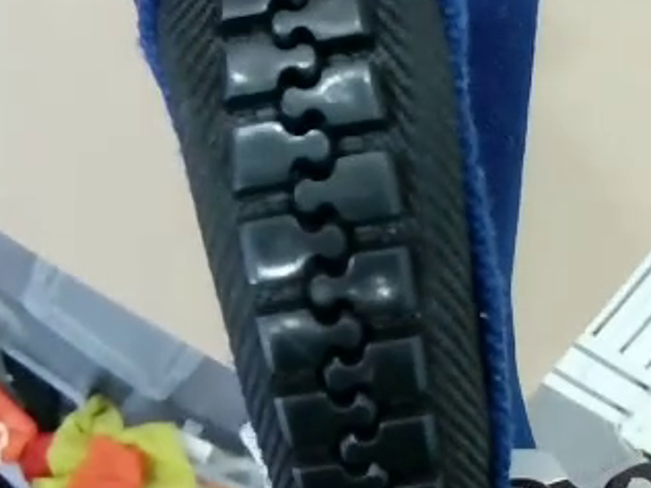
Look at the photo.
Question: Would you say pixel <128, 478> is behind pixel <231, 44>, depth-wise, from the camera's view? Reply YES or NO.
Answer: YES

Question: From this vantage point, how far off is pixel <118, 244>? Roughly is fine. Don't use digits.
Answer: Forty-five centimetres

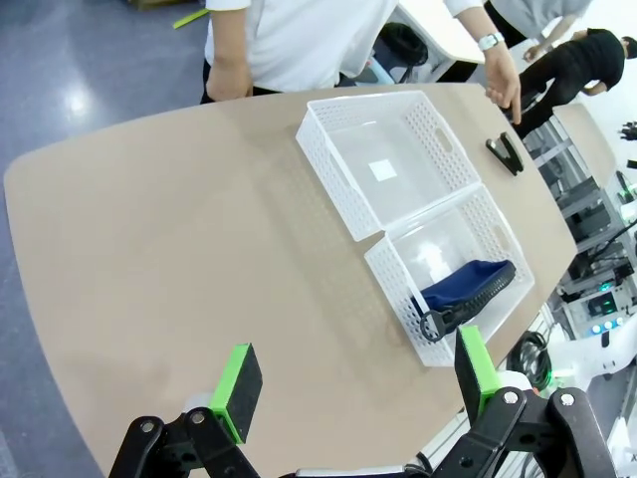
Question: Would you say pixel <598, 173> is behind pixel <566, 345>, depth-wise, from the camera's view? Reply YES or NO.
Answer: YES

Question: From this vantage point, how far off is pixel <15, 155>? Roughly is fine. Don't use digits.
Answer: One hundred nine centimetres

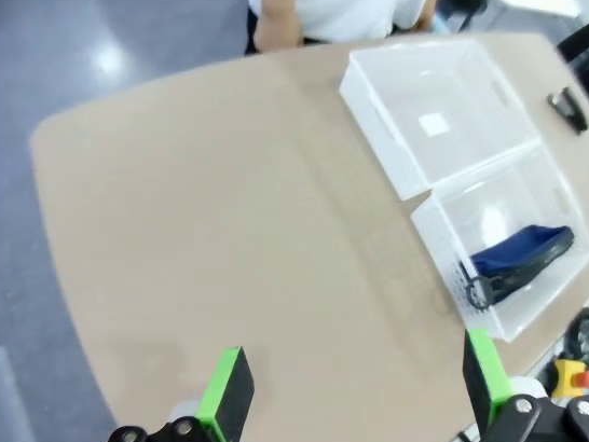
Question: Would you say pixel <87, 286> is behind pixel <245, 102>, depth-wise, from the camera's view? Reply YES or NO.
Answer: NO

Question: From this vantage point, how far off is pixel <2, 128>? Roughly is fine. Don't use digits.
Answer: One hundred twenty-seven centimetres

